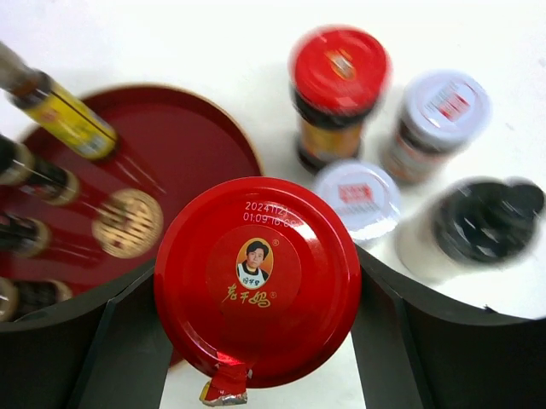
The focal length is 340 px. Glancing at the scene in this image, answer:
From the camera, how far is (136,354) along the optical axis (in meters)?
0.095

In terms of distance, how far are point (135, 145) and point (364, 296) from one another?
1.094 ft

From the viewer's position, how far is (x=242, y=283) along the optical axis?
4.06 inches

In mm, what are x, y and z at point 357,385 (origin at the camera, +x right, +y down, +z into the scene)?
(72, 154, 288)

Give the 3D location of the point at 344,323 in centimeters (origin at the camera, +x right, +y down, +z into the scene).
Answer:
(2.1, 3.5, 10.1)

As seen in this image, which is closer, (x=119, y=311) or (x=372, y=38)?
(x=119, y=311)

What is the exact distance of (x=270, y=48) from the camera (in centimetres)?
39.4

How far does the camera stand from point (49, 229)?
1.147 ft

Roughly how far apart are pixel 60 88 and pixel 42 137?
0.372 ft

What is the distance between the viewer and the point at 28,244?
1.067ft

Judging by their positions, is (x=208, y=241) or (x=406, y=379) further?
(x=208, y=241)

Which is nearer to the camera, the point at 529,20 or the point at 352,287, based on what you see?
the point at 352,287

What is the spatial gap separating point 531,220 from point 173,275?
194mm

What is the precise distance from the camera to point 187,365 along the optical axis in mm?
304

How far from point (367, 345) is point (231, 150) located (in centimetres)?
28.1

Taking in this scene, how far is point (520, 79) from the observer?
35.5cm

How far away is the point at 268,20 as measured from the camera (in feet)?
1.331

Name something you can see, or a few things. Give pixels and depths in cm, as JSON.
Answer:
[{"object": "smooth round red-lidded jar", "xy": [257, 273], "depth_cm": 10.3}]
